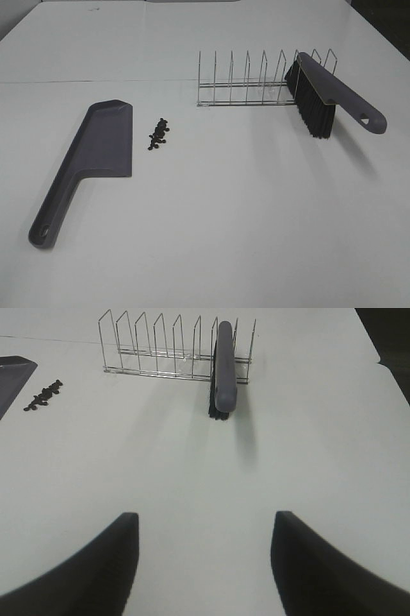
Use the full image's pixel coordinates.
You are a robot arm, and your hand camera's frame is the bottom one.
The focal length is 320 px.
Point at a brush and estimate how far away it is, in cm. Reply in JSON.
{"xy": [224, 366], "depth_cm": 43.7}
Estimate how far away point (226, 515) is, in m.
0.418
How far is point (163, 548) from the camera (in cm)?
38.5
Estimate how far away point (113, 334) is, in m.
0.773
